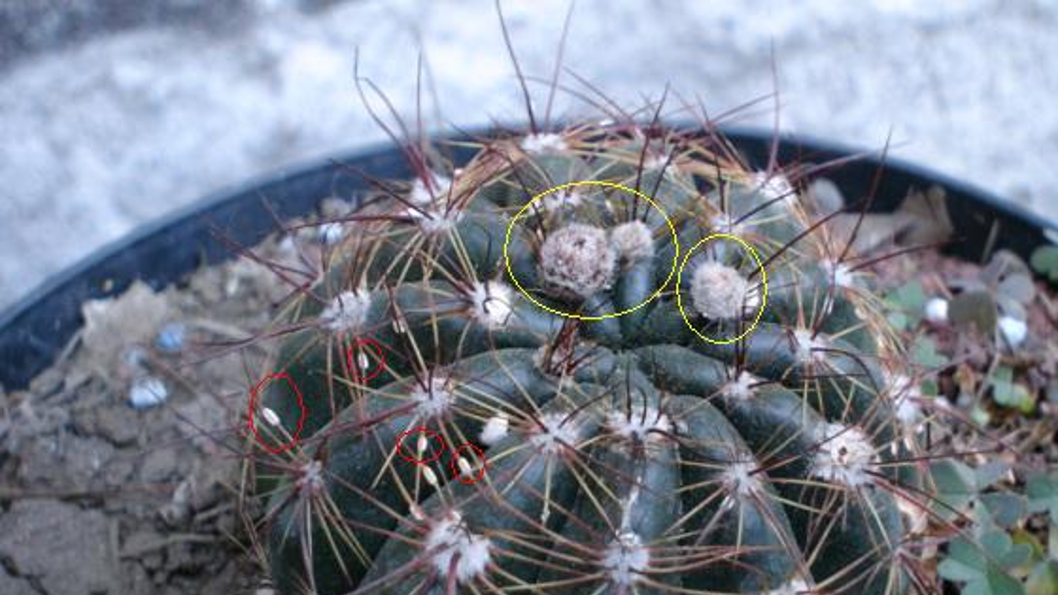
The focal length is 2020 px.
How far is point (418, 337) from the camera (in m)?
0.291
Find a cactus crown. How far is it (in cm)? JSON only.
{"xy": [588, 454], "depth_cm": 27.7}
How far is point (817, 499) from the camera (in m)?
0.288
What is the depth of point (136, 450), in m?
0.368
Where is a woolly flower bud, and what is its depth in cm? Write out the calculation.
Position in the image: (577, 261)
Edges: (539, 261), (616, 259)
Size in the image = sqrt((616 - 539)**2 + (261 - 259)**2) = 77 px
Actual size ~ 1.1 cm
Distance = focal length * actual size / size in the image = 2020 * 1.1 / 77 = 28.9 cm
